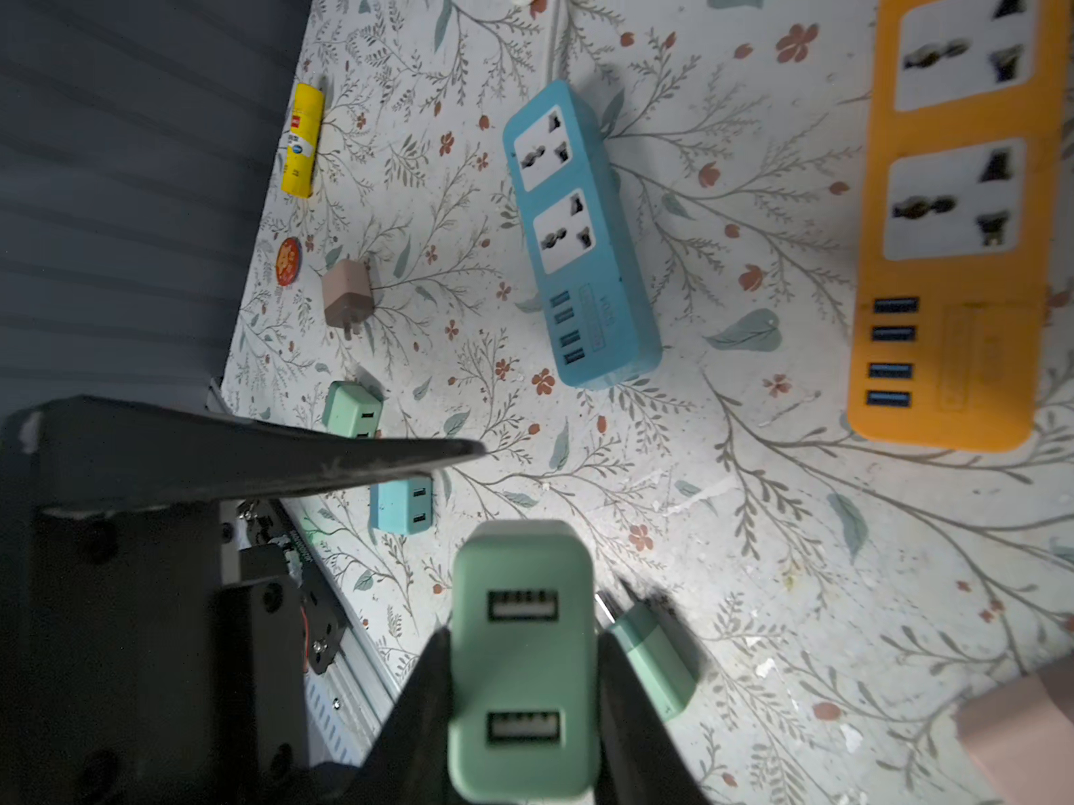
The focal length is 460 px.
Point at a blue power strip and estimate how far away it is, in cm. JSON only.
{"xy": [579, 239], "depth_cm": 24.4}
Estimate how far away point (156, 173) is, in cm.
49.4
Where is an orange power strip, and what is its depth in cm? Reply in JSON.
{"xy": [955, 232], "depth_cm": 15.4}
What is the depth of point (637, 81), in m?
0.257
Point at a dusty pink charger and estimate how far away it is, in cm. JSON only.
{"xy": [347, 292], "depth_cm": 38.7}
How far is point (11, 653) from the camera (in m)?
0.078
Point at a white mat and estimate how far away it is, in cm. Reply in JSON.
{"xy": [779, 507], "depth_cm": 21.0}
